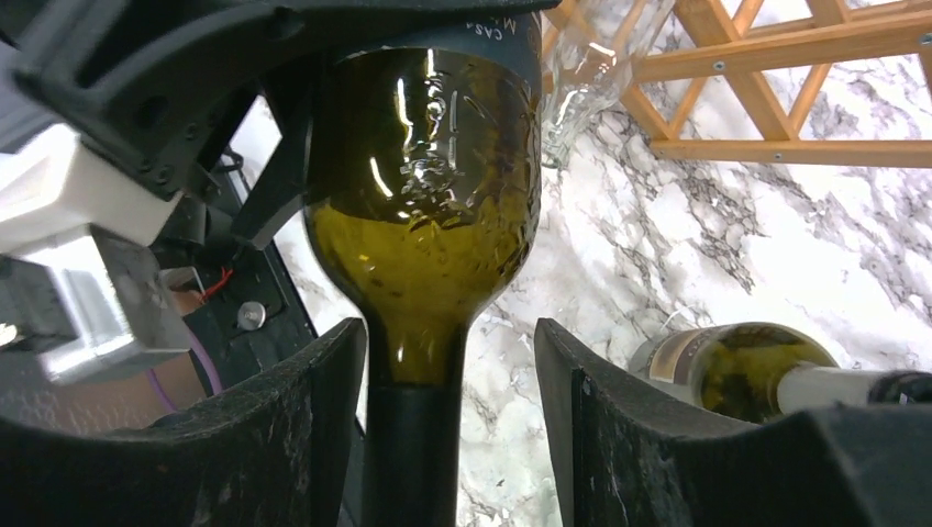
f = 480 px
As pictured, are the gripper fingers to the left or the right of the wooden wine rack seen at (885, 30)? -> left
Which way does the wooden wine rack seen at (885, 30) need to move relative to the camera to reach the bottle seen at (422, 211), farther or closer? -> closer
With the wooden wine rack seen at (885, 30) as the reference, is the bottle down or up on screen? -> down
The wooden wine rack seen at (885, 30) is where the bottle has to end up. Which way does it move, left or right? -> right
